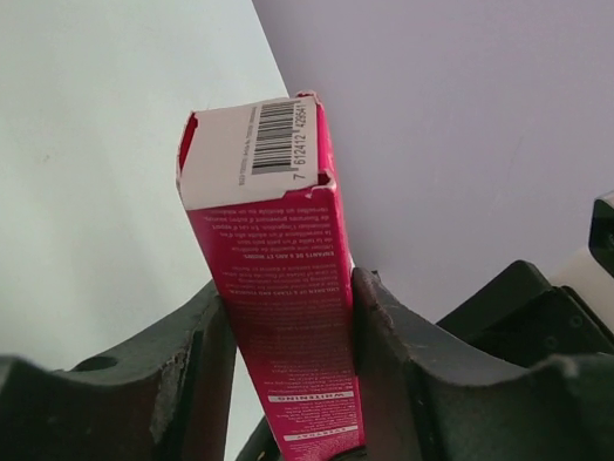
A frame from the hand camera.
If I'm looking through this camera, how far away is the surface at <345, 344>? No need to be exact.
about 0.13 m
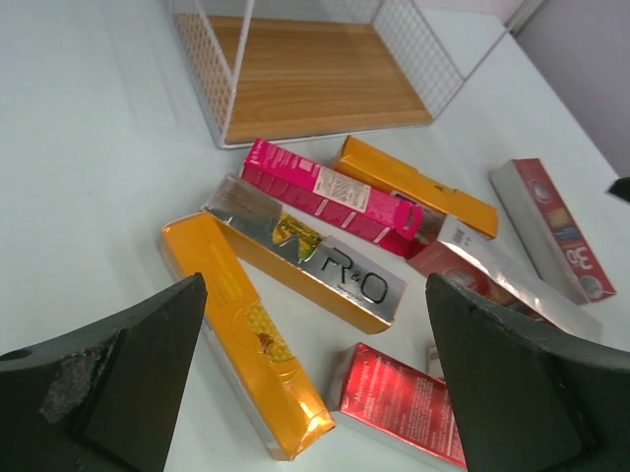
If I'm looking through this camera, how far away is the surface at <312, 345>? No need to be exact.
about 0.33 m
